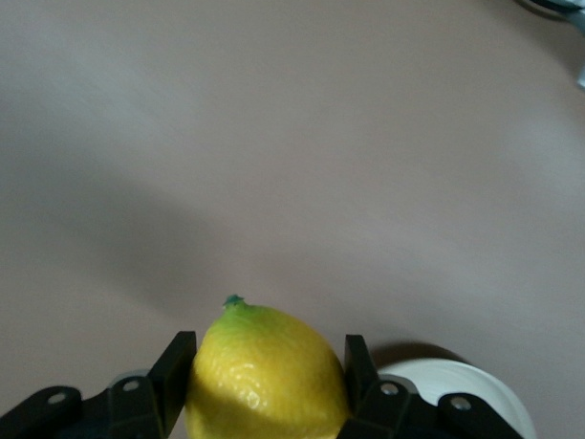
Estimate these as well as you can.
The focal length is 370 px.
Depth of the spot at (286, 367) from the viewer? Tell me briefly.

The depth of the spot at (286, 367) is 4.7 inches.

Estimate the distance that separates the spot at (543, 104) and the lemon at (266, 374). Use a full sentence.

Measured in 3D, the distance from the spot at (543, 104) to the lemon at (266, 374) is 13.4 inches.

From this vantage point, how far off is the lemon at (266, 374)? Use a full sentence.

The lemon at (266, 374) appears at a camera distance of 4.6 inches.

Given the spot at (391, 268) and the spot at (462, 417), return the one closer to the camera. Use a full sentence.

Of the two, the spot at (391, 268) and the spot at (462, 417), the one nearest the camera is the spot at (462, 417).

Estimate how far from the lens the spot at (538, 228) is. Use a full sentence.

Along the camera's viewing axis, the spot at (538, 228) is 12.8 inches out.

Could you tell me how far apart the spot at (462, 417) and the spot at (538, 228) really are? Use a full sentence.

The spot at (462, 417) and the spot at (538, 228) are 11.4 inches apart.

